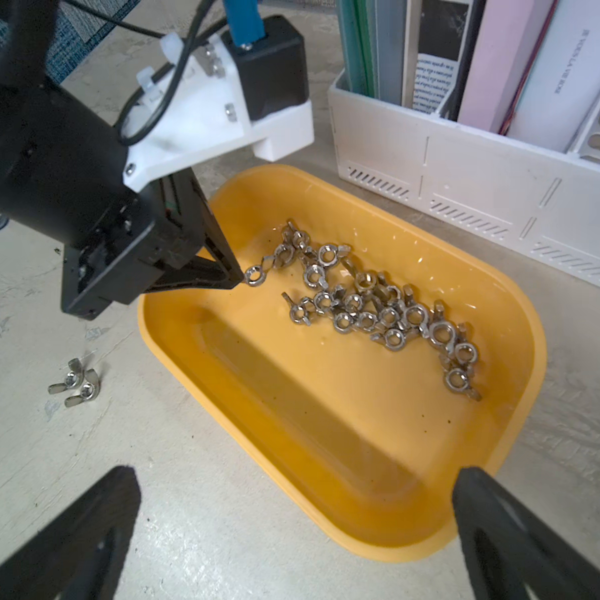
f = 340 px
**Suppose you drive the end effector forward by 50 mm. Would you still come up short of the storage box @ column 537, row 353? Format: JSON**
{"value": true}

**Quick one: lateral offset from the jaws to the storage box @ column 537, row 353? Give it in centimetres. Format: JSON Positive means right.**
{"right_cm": 12.5}

